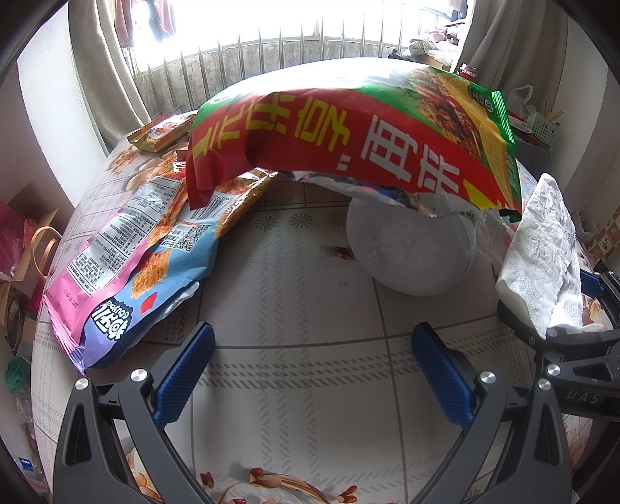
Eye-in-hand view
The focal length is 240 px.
(1) What's the depth of pixel column 183, row 254 in this frame?
(A) 123 millimetres
(B) 73 millimetres
Solution: (A)
(2) Looking at this photo, what's the depth of pixel column 261, row 385?
(A) 99 millimetres
(B) 65 millimetres
Solution: (A)
(3) Which of the two, pixel column 274, row 338 or pixel column 314, row 245, is further from the camera?
(A) pixel column 274, row 338
(B) pixel column 314, row 245
Solution: (B)
(4) Estimate the camera's range to pixel column 222, row 411.
(A) 59 millimetres
(B) 90 millimetres
Solution: (B)
(5) Let me check the distance from pixel column 261, row 385 to pixel column 222, row 411.
(A) 14 millimetres
(B) 8 millimetres
(C) 44 millimetres
(D) 24 millimetres
Solution: (D)
